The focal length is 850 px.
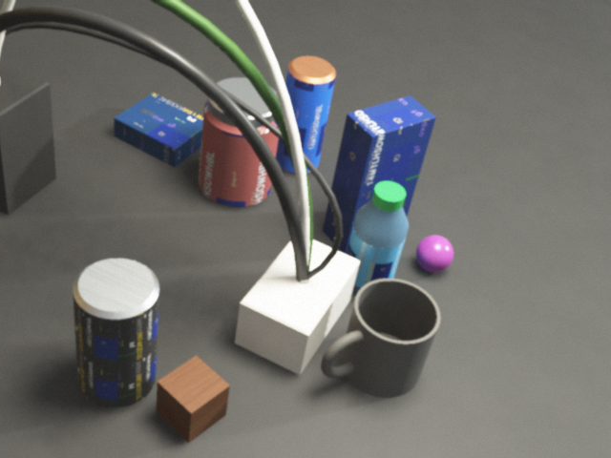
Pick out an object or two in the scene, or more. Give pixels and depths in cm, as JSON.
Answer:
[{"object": "block", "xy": [192, 398], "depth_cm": 70.3}, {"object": "box", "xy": [378, 157], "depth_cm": 84.1}, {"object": "can", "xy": [115, 331], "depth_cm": 66.5}]

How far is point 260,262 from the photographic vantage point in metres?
0.891

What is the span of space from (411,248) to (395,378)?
213 millimetres

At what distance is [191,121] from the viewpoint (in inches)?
39.76

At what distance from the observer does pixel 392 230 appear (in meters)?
0.816

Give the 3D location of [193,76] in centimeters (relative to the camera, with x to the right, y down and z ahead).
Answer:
(-8.5, -11.5, 64.8)

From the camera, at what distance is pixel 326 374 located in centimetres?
75.6

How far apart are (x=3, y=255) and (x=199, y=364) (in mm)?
254

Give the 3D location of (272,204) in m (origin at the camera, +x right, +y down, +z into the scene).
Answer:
(-0.037, -0.027, 0.963)

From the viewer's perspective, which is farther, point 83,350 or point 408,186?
point 408,186

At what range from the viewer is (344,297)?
32.69 inches

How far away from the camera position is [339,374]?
0.768 m

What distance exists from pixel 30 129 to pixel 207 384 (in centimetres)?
33.2

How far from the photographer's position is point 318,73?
92.8cm

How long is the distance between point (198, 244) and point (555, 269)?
1.303 ft

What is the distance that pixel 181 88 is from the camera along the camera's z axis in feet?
3.635

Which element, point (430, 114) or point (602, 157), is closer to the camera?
point (430, 114)

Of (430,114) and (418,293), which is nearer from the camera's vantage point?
(418,293)
